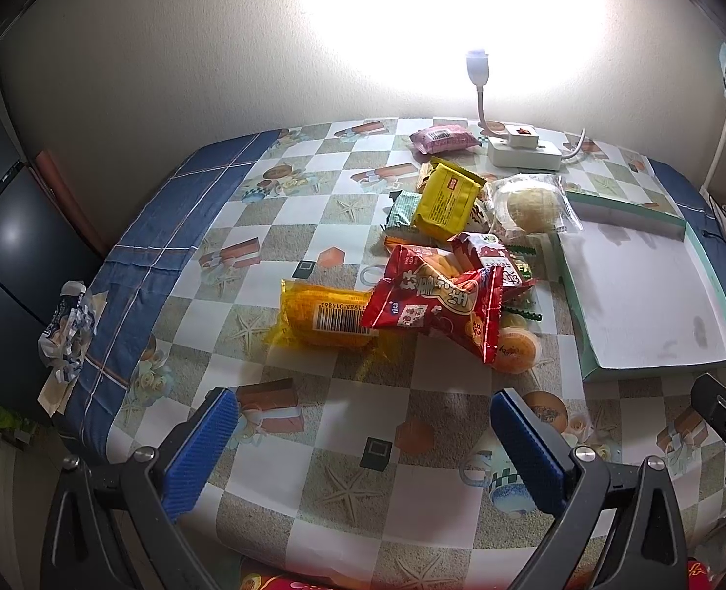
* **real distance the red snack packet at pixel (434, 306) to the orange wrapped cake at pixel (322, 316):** 10 cm
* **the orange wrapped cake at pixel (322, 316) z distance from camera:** 24 cm
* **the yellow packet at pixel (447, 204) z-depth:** 27 cm
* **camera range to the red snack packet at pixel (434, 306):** 18 cm
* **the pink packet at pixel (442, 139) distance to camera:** 39 cm
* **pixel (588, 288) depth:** 25 cm
